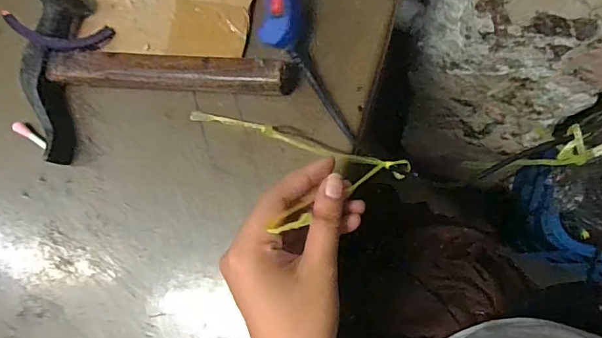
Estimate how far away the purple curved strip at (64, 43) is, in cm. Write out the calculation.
Opposite edges: (2, 18), (114, 35)
Actual span ~ 8.0 cm
Span in pixels = sqrt((114 - 2)**2 + (35 - 18)**2) = 113 px
Focal length ~ 450 px
Distance = focal length * actual span / span in pixels = 450 * 8.0 / 113 = 31.9 cm
